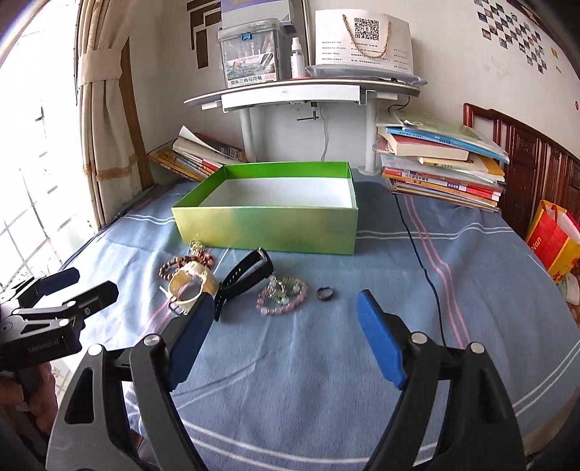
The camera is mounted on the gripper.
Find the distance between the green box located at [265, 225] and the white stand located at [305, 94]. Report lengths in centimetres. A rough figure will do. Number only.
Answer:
23
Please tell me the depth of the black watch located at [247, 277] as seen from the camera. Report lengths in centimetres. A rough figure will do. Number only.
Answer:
26
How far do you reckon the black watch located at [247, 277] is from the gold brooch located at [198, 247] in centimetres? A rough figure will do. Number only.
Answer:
12
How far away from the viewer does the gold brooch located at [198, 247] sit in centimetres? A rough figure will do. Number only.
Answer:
33
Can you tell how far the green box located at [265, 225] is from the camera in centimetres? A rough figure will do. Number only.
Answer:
30
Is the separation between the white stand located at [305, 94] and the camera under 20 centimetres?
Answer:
no
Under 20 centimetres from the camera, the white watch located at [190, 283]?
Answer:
no
